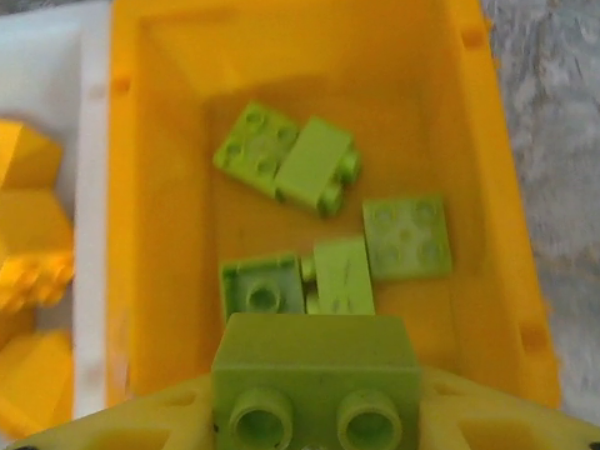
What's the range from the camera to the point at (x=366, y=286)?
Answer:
0.176 m
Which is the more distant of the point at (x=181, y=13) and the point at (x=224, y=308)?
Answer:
the point at (x=224, y=308)
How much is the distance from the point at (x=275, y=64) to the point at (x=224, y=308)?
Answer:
0.100 m
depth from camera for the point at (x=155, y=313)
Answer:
0.150 m
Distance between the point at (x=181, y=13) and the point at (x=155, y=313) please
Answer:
0.098 m
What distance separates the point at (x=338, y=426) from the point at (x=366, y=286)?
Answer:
0.104 m
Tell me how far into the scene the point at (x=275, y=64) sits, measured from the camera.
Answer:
0.197 m
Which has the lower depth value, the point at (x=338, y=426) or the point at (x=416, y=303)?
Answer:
the point at (x=338, y=426)
